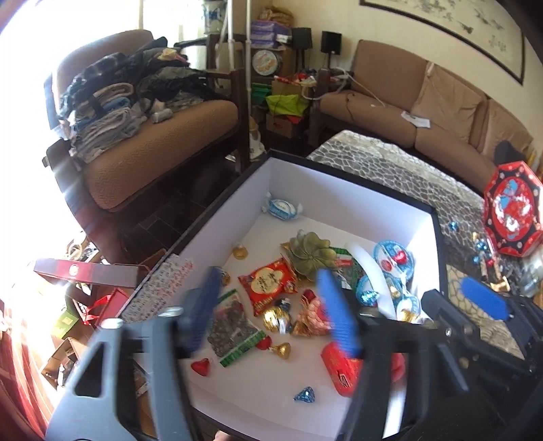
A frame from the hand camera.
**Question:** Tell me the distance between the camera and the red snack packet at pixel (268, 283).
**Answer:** 26.2 centimeters.

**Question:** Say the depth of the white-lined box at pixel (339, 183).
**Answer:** 30.5 centimeters.

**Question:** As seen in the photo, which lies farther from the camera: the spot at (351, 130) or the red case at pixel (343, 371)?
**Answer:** The spot at (351, 130).

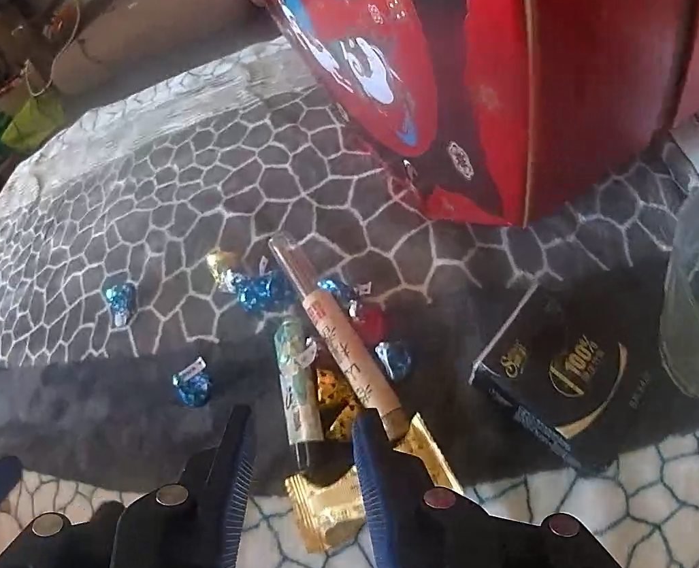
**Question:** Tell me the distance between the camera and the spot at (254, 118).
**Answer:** 34.2 centimeters.

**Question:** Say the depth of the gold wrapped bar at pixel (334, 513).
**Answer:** 16.5 centimeters.

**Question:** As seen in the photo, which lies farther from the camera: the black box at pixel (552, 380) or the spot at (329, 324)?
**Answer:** The spot at (329, 324).

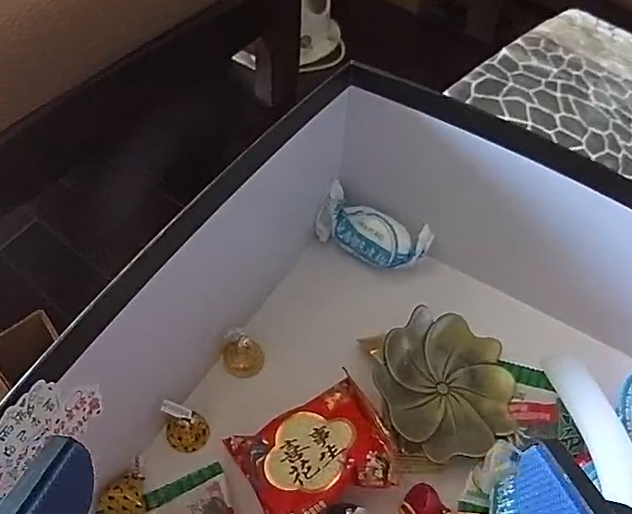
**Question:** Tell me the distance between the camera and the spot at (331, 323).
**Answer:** 32.4 centimeters.

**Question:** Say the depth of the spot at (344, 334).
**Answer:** 32.0 centimeters.

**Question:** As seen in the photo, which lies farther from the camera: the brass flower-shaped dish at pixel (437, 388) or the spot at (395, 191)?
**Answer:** The spot at (395, 191).

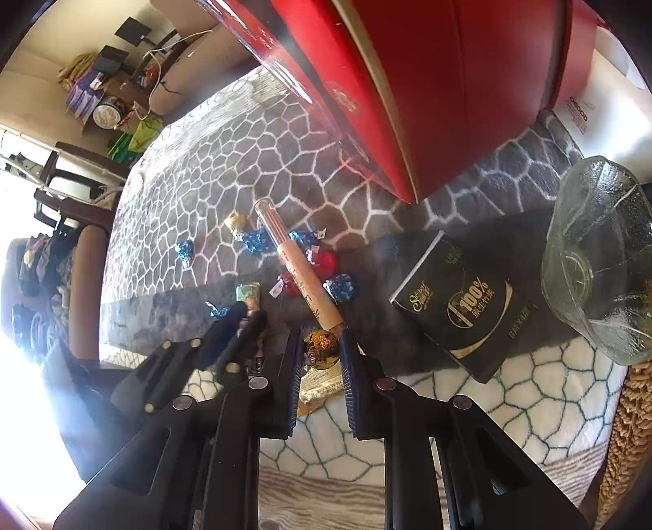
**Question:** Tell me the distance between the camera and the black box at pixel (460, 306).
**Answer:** 11.6 centimeters.

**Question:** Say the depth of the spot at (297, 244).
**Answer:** 18.2 centimeters.

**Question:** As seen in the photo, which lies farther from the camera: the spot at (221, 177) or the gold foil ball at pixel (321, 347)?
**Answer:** The spot at (221, 177).

